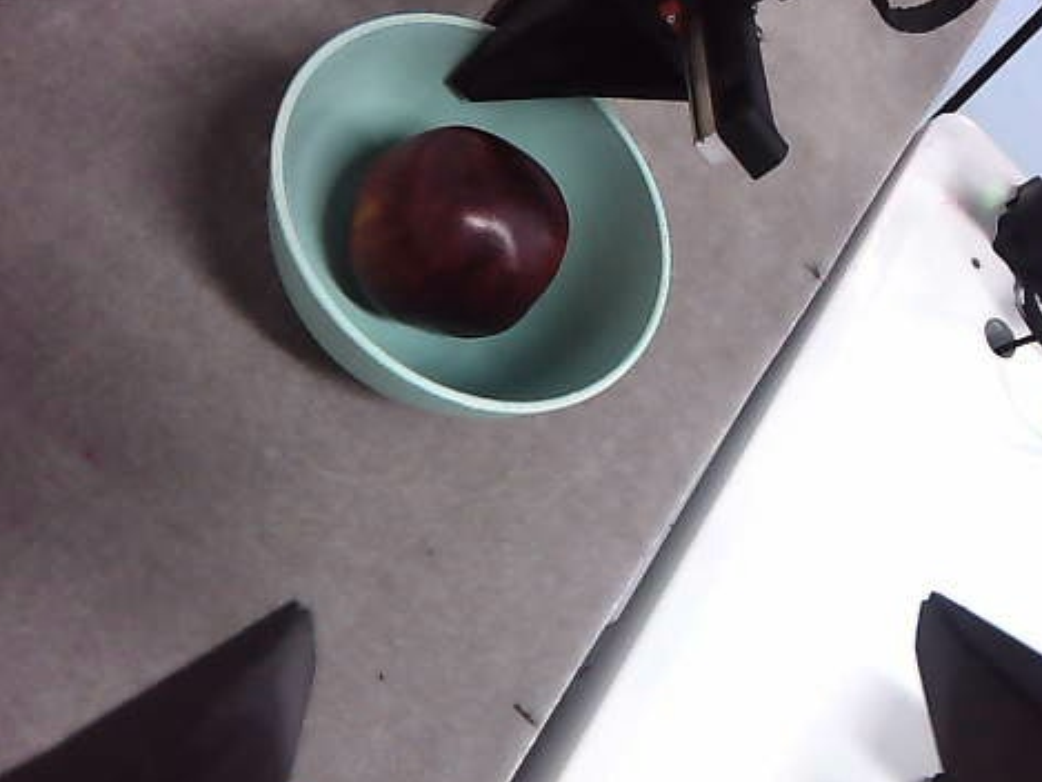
[request] What depth would a depth sensor at the camera report for the dark maroon plum at column 461, row 216?
[A] 77 mm
[B] 145 mm
[C] 41 mm
[D] 272 mm
[reply] D
[request] gripper aperture needed for the dark maroon plum at column 461, row 216?
[A] 28 mm
[B] 58 mm
[reply] B
[request] what depth is the bowl at column 372, row 92 at
[A] 474 mm
[B] 303 mm
[C] 739 mm
[reply] B
